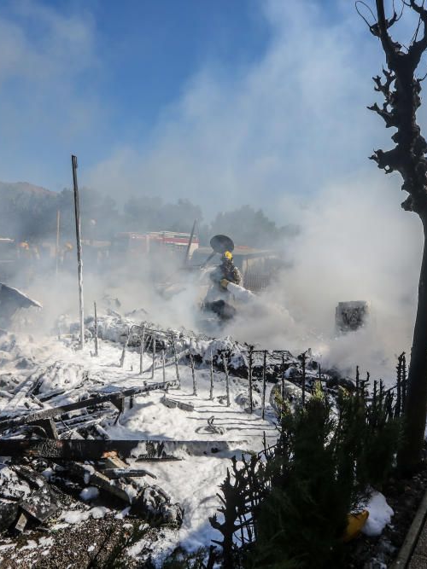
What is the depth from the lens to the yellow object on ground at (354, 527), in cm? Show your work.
Edge pixels: (366, 509), (344, 541)
Physical span across the line of sight ≈ 30.7 cm
Span in pixels = √((366 − 344)² + (541 − 509)²) = 39 px
Focal length ≈ 370 px
Depth = focal length × physical span / span in pixels = 370 × 30.7 / 39 = 291.3 cm
